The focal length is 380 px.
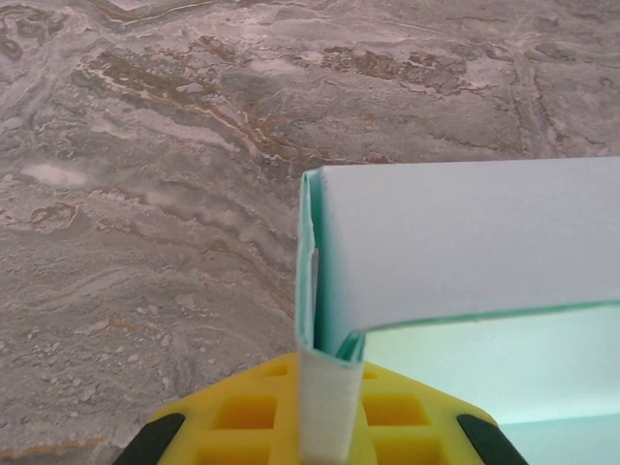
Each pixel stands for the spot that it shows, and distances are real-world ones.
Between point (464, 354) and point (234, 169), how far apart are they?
0.171 metres

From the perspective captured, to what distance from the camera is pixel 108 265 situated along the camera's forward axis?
0.636 feet

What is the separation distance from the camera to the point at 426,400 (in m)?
0.067

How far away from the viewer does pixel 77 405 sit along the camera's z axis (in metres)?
0.167

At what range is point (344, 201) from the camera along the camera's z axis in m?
0.065

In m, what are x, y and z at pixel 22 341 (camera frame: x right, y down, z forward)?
(-0.134, 0.050, 0.173)

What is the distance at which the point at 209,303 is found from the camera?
0.195 metres

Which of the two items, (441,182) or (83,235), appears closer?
(441,182)

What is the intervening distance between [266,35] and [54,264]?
212mm

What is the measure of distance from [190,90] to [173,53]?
0.115 ft

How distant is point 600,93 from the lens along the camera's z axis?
0.329 meters

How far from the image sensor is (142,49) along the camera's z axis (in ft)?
0.842

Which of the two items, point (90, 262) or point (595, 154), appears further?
point (595, 154)

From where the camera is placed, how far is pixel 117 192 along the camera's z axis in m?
0.211

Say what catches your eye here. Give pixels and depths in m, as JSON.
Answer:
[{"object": "box", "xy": [465, 242], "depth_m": 0.059}]

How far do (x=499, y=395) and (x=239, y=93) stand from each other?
0.228 meters

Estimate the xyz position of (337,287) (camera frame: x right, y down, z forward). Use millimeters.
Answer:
(3, 8, 57)

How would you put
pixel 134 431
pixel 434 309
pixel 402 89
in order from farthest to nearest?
pixel 402 89
pixel 134 431
pixel 434 309
